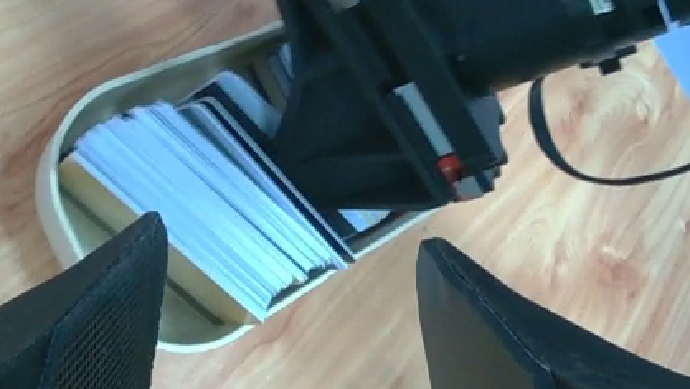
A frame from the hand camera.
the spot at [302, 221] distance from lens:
10.0 inches.
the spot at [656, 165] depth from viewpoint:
19.0 inches.
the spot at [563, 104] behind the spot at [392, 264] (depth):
3.5 inches.
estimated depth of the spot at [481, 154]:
8.4 inches.
